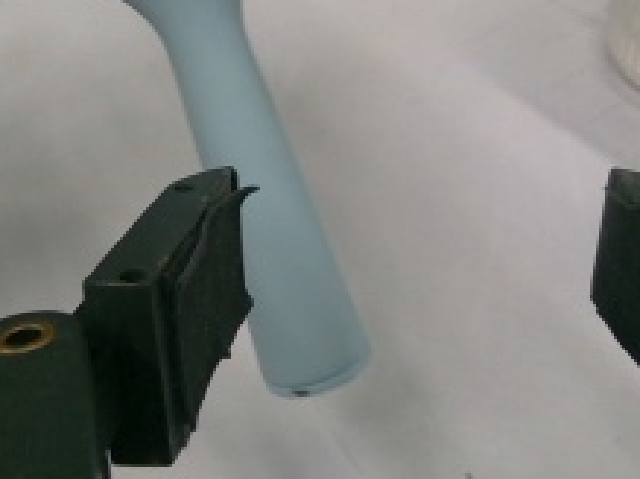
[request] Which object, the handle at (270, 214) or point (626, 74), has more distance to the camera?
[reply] point (626, 74)
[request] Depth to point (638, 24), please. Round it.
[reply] about 27 centimetres
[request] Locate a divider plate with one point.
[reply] no divider plate in this image
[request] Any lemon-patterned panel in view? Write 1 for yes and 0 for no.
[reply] 0
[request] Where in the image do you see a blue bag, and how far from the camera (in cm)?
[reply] blue bag not found
